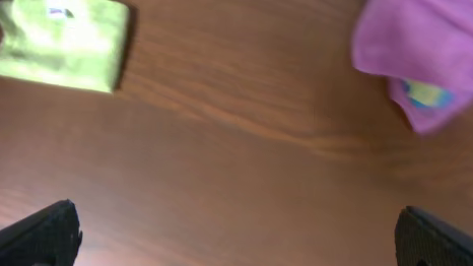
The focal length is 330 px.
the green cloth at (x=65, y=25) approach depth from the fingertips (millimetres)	364
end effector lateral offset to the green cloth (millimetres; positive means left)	225
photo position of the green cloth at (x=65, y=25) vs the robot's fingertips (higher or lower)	higher
